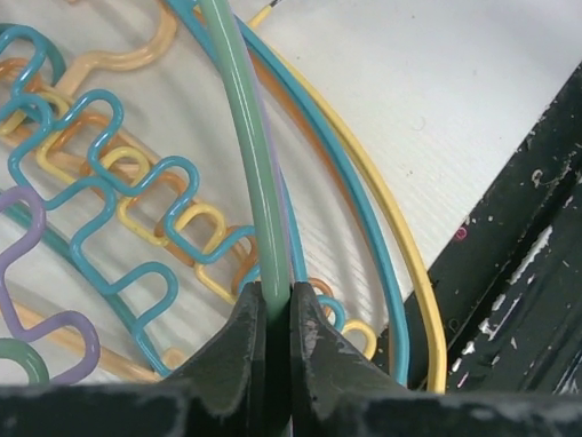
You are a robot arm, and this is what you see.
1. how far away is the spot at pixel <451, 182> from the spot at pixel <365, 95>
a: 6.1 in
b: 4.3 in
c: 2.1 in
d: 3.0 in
d: 3.0 in
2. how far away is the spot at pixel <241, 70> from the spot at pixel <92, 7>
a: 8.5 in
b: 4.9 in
a: 8.5 in
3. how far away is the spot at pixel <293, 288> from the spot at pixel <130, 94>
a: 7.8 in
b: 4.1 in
a: 7.8 in
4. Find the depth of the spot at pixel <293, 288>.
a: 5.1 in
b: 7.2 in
a: 5.1 in
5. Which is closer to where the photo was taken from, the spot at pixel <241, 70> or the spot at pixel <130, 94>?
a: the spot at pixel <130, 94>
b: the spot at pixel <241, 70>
b: the spot at pixel <241, 70>
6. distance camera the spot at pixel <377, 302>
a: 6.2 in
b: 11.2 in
b: 11.2 in
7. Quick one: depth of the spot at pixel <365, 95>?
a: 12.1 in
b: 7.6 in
a: 12.1 in
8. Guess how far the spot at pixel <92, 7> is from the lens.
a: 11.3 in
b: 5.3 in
a: 11.3 in
